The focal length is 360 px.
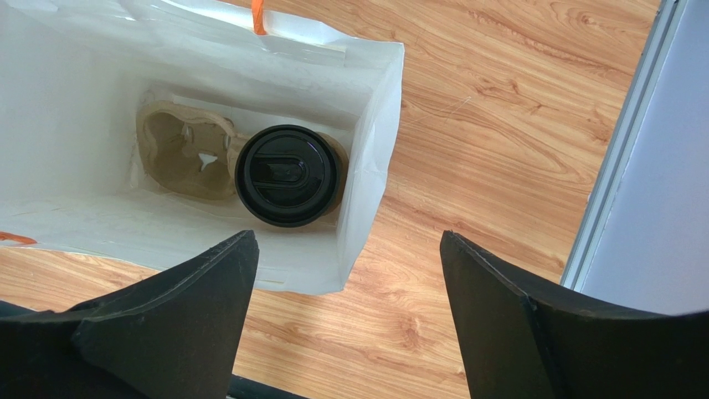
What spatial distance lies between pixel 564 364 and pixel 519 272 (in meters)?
0.035

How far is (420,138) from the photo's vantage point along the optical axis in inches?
16.89

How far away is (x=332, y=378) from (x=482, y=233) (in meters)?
0.252

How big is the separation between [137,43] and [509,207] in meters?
0.410

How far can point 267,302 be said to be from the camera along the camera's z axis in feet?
1.378

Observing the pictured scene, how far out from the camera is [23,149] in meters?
0.217

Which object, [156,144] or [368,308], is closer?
[156,144]

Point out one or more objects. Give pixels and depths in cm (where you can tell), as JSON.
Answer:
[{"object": "takeout coffee", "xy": [287, 174], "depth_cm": 29.6}, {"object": "white paper bag", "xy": [366, 125]}, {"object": "brown pulp carrier", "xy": [179, 146], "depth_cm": 39.2}]

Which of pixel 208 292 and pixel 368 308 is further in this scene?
pixel 368 308

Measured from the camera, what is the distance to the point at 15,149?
0.212 metres

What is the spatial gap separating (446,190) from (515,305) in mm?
361

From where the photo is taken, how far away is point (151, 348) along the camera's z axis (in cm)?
7.2

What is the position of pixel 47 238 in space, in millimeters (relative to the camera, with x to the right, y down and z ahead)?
(-138, 18, 161)

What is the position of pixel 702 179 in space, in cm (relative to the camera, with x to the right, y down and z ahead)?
(39.5, -2.1, 39.7)

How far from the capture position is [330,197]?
0.994 ft

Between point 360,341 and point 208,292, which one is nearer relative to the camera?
point 208,292

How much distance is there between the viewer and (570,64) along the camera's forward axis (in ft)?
1.443

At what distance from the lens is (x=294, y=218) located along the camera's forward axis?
299 mm
